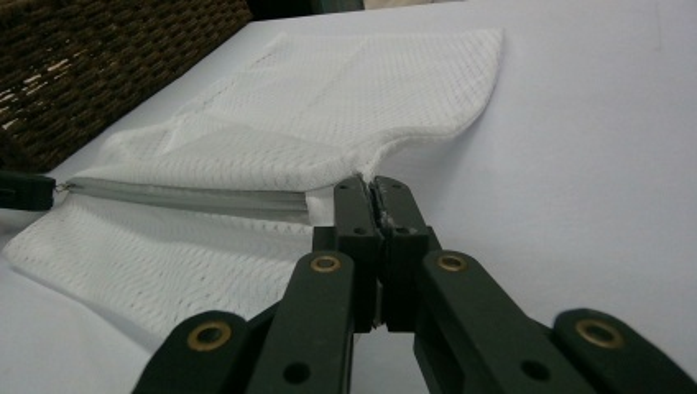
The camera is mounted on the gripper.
Distance to the spot at (641, 143) exceeds distance to the spot at (563, 288) by how much in millimeters? -> Around 47mm, I think.
Give me the depth of the spot at (370, 107). Report lengths in millimeters. -> I'd estimate 289mm.
What distance separates the spot at (392, 335) from the camera in millimeters? -> I'd estimate 146mm.
Range to the spot at (480, 77) in millimeters? -> Roughly 284mm from the viewpoint.
What is the true 3D distance from the spot at (392, 335) to the spot at (480, 77) in millimeters? -> It's about 223mm.
